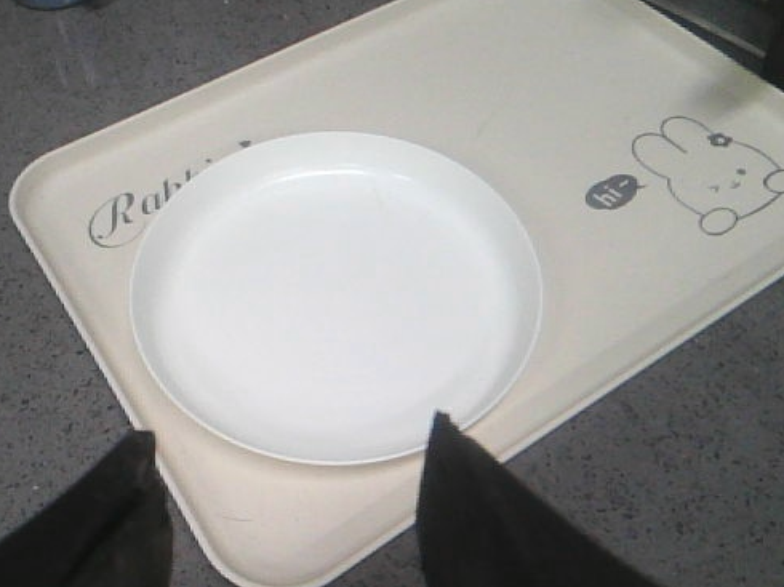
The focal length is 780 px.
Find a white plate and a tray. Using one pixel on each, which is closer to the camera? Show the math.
White plate: pixel (336, 287), depth ≈ 36.9 cm
Tray: pixel (607, 122), depth ≈ 42.6 cm
Compare the depths: 36.9 < 42.6
Closer: white plate
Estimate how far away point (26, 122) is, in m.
0.453
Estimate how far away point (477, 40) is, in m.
0.472
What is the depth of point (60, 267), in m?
0.385
